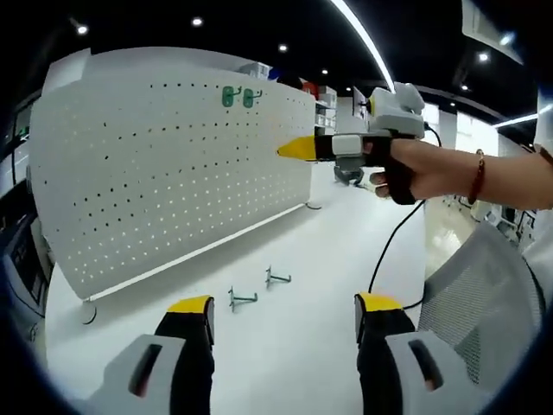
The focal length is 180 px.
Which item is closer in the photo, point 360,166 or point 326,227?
point 360,166

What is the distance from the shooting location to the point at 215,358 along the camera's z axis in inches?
6.36

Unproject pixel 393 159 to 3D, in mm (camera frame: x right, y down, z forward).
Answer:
(127, -59, 172)

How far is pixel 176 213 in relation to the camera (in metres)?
0.297

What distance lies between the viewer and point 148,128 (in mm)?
208

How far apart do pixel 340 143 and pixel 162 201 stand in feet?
0.944

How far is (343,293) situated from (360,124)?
17.791 ft

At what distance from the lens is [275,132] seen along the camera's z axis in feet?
1.379

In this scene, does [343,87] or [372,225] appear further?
[343,87]

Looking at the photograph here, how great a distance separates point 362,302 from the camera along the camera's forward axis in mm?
90

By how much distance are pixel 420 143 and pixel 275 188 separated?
379 millimetres

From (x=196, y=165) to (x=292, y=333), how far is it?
0.314 m

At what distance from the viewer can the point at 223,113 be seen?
30.2cm

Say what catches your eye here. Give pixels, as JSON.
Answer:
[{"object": "reddish-brown bead bracelet", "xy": [478, 175]}]

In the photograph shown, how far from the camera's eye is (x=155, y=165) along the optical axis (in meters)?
0.241

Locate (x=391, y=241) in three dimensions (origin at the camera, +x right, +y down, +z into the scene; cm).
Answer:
(29.2, 7.9, 41.5)

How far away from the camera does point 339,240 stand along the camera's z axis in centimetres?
42.5

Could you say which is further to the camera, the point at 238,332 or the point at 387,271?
the point at 387,271
